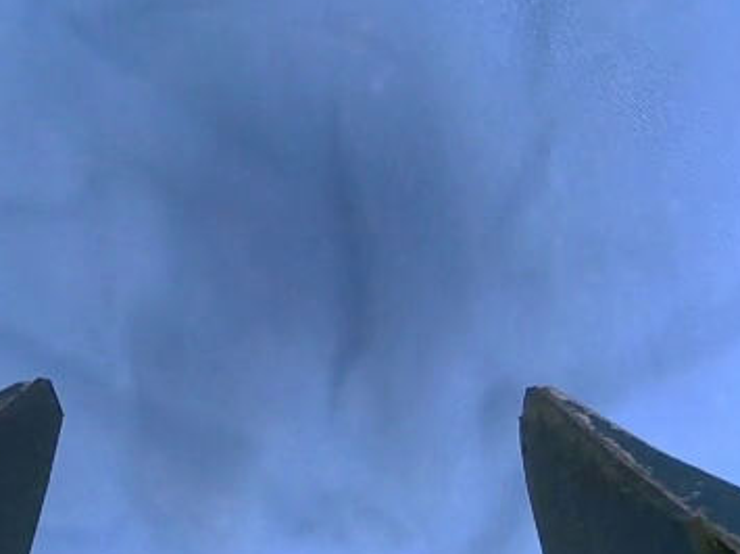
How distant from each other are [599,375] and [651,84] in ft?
0.21

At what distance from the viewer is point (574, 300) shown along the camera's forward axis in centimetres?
18.4

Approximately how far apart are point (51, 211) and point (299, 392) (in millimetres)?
70

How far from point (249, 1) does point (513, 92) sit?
0.06 m

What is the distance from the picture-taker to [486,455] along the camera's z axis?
7.62 inches

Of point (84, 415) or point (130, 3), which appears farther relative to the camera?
point (84, 415)

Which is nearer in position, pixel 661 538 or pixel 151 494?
pixel 661 538

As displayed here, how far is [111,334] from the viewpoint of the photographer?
187mm

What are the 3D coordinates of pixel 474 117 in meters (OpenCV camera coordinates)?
(0.022, -0.034, 0.175)

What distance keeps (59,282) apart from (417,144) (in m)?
0.09

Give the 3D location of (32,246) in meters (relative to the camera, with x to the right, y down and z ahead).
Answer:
(-0.078, -0.007, 0.183)

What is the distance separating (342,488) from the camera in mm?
196

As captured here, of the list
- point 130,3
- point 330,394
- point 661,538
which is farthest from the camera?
point 330,394

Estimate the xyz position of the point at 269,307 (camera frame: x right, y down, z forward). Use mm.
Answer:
(-23, 7, 185)

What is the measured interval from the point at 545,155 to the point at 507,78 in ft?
0.06

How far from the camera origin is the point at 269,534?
0.20m

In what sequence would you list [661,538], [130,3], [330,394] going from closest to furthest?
[661,538], [130,3], [330,394]

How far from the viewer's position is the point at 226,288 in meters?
0.18

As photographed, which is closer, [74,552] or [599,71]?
[599,71]

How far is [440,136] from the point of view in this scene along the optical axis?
0.18m

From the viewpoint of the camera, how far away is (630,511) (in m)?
0.10

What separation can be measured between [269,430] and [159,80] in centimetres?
8.4

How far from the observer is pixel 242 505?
19.7 centimetres
